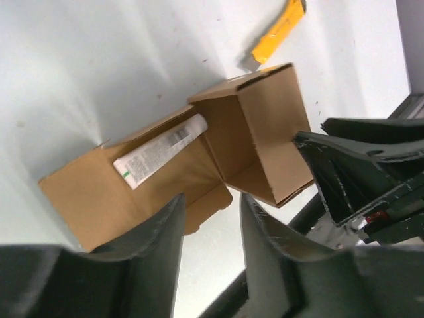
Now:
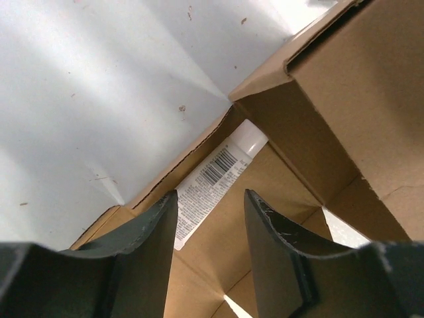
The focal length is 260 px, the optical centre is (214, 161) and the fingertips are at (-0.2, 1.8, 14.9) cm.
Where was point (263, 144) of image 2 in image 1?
[204, 130]
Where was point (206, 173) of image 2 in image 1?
[168, 138]
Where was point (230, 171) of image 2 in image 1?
[183, 140]
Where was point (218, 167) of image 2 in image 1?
[177, 136]
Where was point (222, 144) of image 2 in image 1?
[180, 124]
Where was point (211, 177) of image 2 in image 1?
[171, 141]
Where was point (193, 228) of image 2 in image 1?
[148, 174]
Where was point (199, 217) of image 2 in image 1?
[155, 167]
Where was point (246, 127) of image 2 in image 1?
[196, 118]
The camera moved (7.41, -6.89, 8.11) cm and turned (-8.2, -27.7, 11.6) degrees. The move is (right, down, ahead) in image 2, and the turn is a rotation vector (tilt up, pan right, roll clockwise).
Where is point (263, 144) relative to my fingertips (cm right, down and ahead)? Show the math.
In image 1: (204, 130)
Lens distortion: small
With the camera's turn undone = (204, 130) rotated by (8.2, 27.7, -11.6) degrees = (327, 75)
Disparity in y = 75 - 144 = -69 px
Pixels from centre = 75 - 161 = -86 px
Depth = (focal length * move down - pixels from centre * move ahead) / disparity = (260 * (-6.89) - (-86) * 8.11) / (-69) = (-1791.4 - (-697.46)) / (-69) = -1093.94 / (-69) = 15.9 cm
Right of the camera = (x - centre x) * depth / focal length = (263 - 214) * 15.9 / 260 = 3.0 cm
Down from the camera = (y - centre y) * depth / focal length = (144 - 161) * 15.9 / 260 = -1.0 cm
Offset = (right, down, depth) - fingertips = (3.0, -1.0, 15.9) - (-0.2, 1.8, 14.9) = (3.2, -2.8, 1.0) cm
Between the fingers? no
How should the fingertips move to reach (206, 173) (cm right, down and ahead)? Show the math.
In image 1: (168, 138)
Lens distortion: small
With the camera's turn undone = (168, 138) rotated by (8.2, 27.7, -11.6) degrees = (288, 95)
Disparity in x = 288 - 206 = 82 px
Pixels from centre = 288 - 214 = 74 px
Depth = (focal length * move right - pixels from centre * move ahead) / disparity = (260 * 7.41 - 74 * 8.11) / 82 = (1926.6 - 600.14) / 82 = 1326.46 / 82 = 16.2 cm
Right of the camera = (x - centre x) * depth / focal length = (206 - 214) * 16.2 / 260 = -0.5 cm
Down from the camera = (y - centre y) * depth / focal length = (173 - 161) * 16.2 / 260 = 0.7 cm
Offset = (right, down, depth) - fingertips = (-0.5, 0.7, 16.2) - (-0.2, 1.8, 14.9) = (-0.3, -1.1, 1.3) cm
Between the fingers? no
